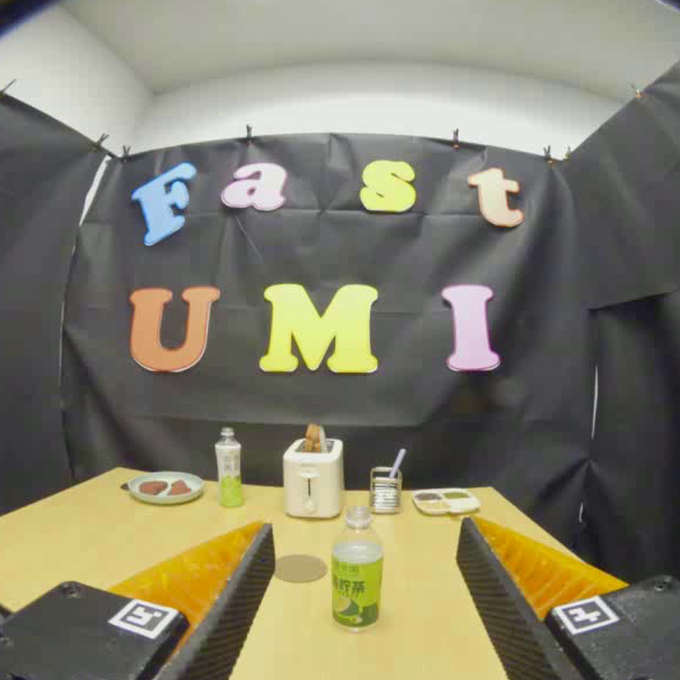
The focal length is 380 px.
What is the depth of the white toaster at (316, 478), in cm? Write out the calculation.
Physical size ≈ 13.1 cm
Opposite edges: (283, 478), (342, 478)
Size in pixels = 342 − 283 = 59 px
Depth = focal length × physical size ÷ size in pixels = 380 × 13.1 ÷ 59 = 84.4 cm
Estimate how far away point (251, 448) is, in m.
1.043
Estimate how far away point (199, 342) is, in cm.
106.4
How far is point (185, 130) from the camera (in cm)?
114.9
